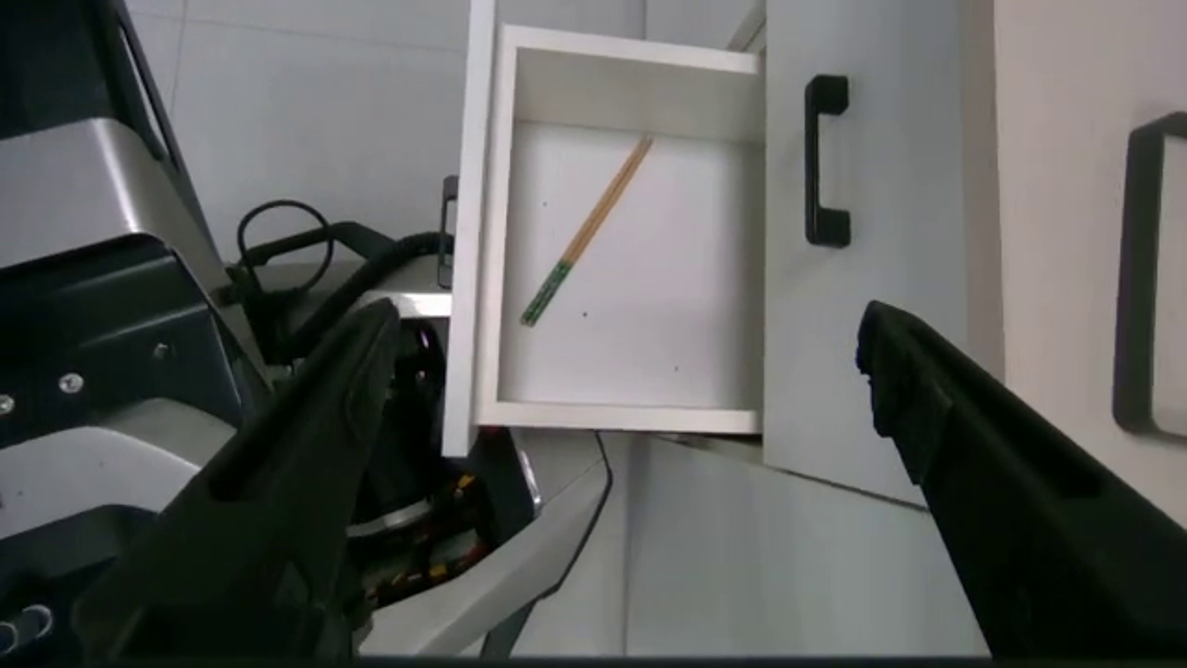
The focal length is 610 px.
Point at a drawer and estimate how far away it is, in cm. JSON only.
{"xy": [637, 359], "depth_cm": 59.1}
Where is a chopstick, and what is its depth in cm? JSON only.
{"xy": [590, 225], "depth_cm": 59.9}
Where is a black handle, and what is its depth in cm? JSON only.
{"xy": [826, 93], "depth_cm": 35.3}
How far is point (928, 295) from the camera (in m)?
0.28
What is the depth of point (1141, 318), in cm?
18.7
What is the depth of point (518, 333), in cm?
60.0
